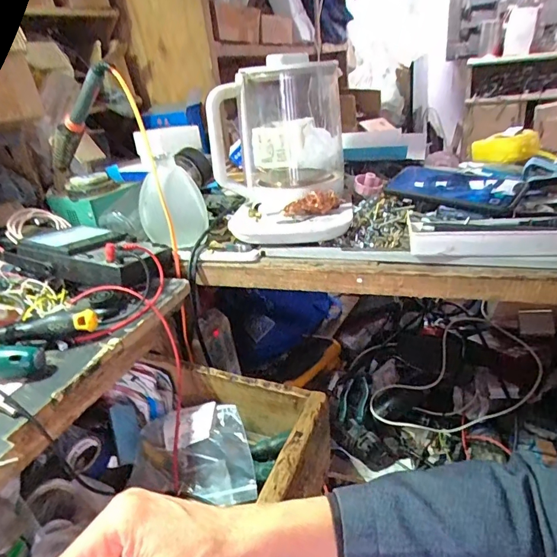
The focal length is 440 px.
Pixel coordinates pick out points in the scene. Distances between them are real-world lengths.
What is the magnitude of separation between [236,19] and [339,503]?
1.116 meters

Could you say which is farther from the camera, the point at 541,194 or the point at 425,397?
the point at 425,397

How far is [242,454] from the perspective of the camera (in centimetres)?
47.3

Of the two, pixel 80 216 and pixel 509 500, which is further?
pixel 80 216

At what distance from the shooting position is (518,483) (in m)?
0.319

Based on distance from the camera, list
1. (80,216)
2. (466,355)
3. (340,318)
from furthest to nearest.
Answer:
(340,318) > (466,355) > (80,216)

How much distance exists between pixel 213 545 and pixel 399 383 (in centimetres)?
54.3

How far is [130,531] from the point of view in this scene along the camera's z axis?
279 mm

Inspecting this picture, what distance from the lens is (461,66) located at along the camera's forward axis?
94.46 inches

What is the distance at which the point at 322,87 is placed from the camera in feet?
1.903

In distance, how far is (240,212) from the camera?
62.5 centimetres

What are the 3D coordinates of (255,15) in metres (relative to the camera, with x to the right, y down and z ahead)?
(-0.058, -0.674, 1.113)

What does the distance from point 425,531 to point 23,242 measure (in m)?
0.536

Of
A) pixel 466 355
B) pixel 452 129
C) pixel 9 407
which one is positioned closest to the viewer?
pixel 9 407

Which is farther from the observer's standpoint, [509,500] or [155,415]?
[155,415]

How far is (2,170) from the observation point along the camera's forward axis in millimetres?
722

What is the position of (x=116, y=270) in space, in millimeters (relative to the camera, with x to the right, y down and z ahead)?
(-189, -9, 507)

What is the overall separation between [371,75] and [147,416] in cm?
171.5

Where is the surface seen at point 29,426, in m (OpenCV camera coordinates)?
(-0.210, 0.125, 0.367)

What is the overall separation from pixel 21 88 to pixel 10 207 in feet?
0.598

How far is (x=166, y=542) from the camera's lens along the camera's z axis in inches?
10.97

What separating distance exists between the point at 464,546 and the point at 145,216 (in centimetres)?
51.7

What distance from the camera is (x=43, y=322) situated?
0.453 m
